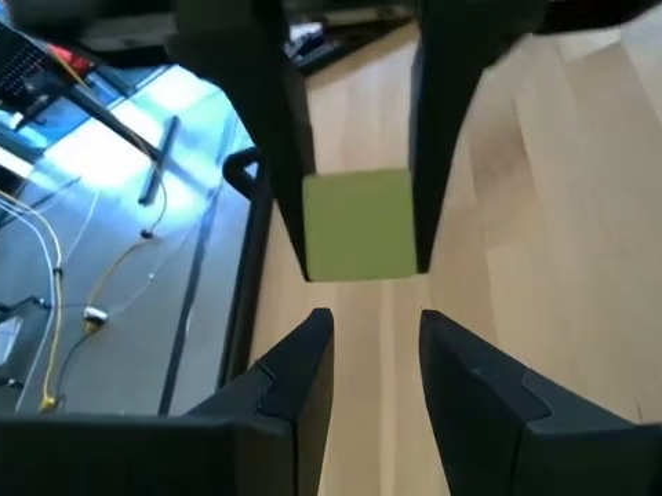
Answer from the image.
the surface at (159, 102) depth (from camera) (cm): 341
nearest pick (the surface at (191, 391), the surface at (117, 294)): surface at (191, 391)
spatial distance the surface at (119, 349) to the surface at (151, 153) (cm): 131
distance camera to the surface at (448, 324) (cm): 9
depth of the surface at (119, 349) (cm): 211
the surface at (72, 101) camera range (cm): 236
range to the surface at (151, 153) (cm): 284
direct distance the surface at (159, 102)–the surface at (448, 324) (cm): 375
